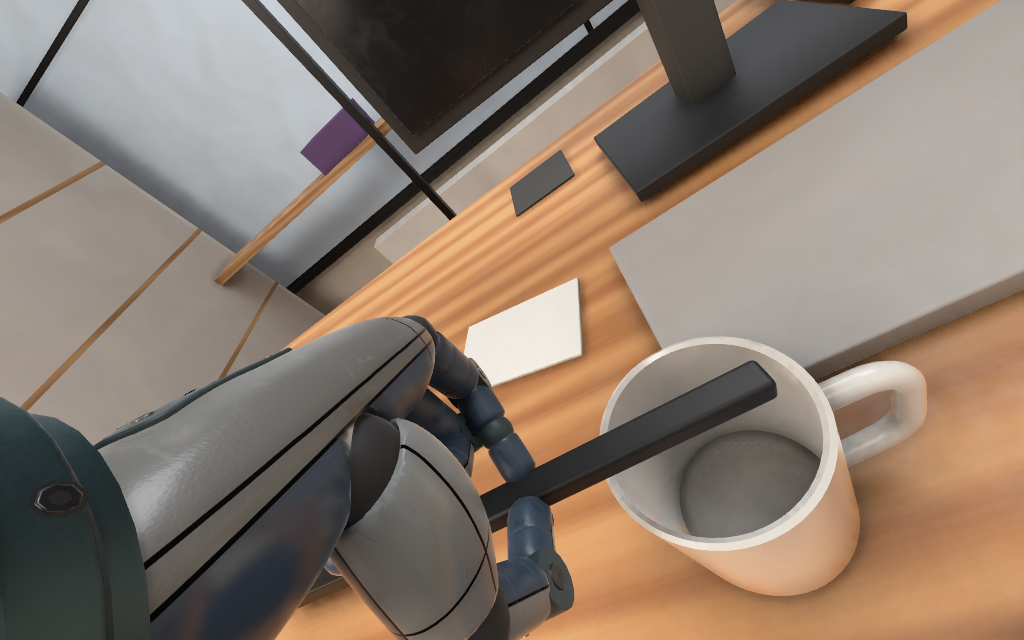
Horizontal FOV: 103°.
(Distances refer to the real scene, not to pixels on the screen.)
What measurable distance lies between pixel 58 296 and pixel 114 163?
105.8cm

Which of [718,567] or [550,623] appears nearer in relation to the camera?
[718,567]

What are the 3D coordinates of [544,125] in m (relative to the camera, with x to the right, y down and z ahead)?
(0.162, -0.968, 2.051)

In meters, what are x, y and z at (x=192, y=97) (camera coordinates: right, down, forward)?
(-1.565, -1.090, 2.019)

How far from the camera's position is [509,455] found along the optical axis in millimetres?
153

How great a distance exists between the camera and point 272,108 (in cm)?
208.2

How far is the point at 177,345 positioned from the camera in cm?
180.1

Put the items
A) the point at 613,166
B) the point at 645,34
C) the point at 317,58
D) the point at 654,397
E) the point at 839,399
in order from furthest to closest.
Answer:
the point at 317,58 > the point at 645,34 > the point at 613,166 > the point at 654,397 > the point at 839,399

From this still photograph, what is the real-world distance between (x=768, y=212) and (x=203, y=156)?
2.75m

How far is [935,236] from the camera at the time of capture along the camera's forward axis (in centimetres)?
23.0

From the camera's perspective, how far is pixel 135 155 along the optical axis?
2161mm

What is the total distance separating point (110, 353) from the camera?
5.186 feet

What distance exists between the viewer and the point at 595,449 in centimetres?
14.5

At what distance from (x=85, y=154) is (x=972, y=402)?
9.455ft

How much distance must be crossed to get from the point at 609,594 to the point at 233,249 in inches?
117.53

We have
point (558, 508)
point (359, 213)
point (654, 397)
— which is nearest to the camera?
point (654, 397)

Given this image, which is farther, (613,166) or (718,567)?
(613,166)

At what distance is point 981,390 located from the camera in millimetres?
195

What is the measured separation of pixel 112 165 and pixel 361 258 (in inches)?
51.67

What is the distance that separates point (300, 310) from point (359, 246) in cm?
54.6

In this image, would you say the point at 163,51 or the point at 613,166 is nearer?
the point at 613,166

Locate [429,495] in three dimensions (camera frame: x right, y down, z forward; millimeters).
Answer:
(-16, 33, 78)

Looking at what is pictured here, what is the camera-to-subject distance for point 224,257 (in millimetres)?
2241
